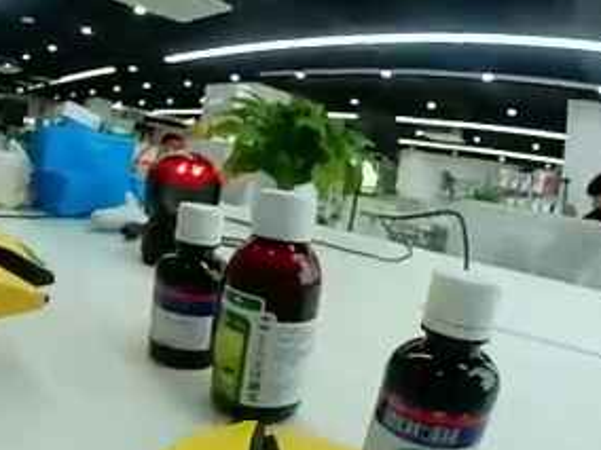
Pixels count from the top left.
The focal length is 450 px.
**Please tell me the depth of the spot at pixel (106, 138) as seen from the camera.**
approx. 0.70m

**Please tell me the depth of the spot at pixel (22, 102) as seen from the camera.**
approx. 4.73m

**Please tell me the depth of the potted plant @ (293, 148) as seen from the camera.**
approx. 0.92m

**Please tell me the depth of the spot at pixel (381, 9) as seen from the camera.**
approx. 3.75m

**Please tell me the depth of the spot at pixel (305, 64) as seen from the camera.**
approx. 5.04m

